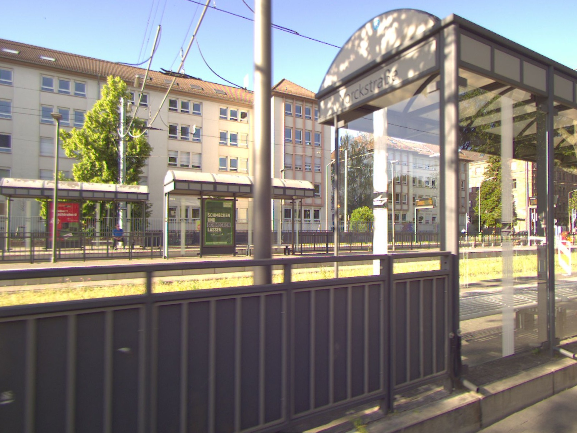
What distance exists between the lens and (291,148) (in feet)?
147

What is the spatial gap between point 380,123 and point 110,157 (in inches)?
1322

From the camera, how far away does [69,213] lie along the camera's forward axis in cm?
1706

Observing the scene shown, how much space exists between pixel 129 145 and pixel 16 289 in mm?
26794

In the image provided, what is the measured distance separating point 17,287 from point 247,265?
19.8ft

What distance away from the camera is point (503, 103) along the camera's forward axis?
116 inches

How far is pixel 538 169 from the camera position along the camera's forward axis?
3258mm

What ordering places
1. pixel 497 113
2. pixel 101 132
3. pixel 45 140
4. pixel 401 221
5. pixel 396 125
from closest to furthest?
pixel 497 113 < pixel 396 125 < pixel 101 132 < pixel 45 140 < pixel 401 221

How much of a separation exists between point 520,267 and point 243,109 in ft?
44.4

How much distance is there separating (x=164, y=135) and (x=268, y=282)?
3891 cm

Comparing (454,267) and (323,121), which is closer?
(454,267)

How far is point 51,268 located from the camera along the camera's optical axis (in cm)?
942

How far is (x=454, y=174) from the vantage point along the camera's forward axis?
265 centimetres

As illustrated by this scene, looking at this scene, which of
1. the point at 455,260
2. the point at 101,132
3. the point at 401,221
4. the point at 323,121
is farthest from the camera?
the point at 401,221

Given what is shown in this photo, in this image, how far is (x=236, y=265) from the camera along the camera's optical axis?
455 inches

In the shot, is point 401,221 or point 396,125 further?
point 401,221

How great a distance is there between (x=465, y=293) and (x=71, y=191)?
629 inches

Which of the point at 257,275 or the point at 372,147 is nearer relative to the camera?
the point at 372,147

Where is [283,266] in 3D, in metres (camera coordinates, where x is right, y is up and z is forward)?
(-0.18, -1.69, 12.45)

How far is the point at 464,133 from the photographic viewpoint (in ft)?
17.9

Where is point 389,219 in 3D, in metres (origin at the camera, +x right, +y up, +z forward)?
(18.39, -0.46, 64.09)

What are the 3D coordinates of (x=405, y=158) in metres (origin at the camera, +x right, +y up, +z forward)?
(20.38, 9.55, 61.23)

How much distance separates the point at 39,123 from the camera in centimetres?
3726
